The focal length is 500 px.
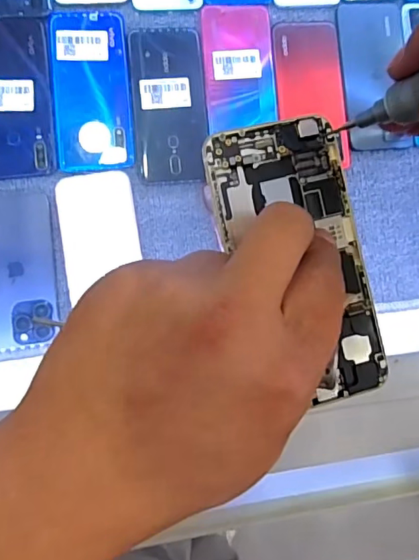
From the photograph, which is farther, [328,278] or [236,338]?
[328,278]

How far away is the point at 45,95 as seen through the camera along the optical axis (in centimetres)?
47.4

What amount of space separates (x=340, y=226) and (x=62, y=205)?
1.053 ft

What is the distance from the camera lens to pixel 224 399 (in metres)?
0.166

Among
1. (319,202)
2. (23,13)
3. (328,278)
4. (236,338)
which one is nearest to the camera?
(236,338)

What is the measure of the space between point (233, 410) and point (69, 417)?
0.056 meters

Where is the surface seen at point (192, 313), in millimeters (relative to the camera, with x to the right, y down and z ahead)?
(-5, 10, 167)

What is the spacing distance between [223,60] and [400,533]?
1.218 meters

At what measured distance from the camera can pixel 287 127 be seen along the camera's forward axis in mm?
238

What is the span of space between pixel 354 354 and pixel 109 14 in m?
0.417

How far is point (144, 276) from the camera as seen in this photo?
0.182 m

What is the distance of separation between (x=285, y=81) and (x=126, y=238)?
23.4cm

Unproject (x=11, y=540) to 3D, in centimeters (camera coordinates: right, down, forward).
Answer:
(-6.2, 8.0, 17.0)

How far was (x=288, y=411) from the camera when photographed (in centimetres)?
16.7

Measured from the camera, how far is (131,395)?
0.557 ft

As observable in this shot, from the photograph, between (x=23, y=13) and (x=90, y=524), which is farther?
(x=23, y=13)

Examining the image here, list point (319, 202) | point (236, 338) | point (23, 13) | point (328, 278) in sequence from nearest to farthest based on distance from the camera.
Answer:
1. point (236, 338)
2. point (328, 278)
3. point (319, 202)
4. point (23, 13)

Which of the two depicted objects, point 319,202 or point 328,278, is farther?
point 319,202

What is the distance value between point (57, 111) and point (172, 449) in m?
0.403

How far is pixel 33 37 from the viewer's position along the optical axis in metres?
0.466

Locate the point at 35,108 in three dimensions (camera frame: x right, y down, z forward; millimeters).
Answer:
(-171, -168, 472)

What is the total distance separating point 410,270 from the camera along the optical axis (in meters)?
0.549

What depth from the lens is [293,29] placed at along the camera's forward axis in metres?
0.503
